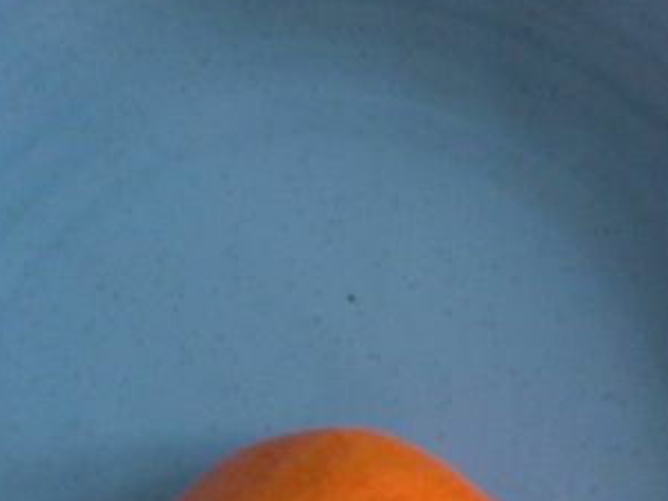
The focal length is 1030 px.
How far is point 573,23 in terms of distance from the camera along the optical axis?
171 mm

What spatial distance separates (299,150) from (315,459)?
0.06 m

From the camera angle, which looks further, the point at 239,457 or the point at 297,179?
the point at 297,179

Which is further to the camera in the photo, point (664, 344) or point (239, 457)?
point (664, 344)

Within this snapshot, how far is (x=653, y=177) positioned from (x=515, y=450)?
0.172 feet

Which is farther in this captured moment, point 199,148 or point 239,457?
point 199,148

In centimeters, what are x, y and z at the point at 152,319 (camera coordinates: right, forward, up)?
(-3.3, 18.8, -1.3)

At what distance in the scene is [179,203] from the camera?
186 millimetres

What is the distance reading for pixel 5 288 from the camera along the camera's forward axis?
186mm

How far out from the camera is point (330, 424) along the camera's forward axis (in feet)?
0.61

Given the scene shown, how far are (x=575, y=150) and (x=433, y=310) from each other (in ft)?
0.12

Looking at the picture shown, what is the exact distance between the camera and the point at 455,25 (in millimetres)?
176

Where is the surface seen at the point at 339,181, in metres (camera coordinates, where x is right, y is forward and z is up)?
(0.001, 0.185, 0.012)

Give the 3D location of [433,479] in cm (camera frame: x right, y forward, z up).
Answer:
(1.4, 14.9, -3.2)

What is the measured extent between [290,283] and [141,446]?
1.58 inches

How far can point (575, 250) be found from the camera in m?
0.18

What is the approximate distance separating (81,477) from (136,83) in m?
0.07

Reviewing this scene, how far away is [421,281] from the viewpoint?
0.18m

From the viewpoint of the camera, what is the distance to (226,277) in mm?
187

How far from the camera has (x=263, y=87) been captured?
0.18 metres

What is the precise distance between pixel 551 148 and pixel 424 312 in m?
0.04
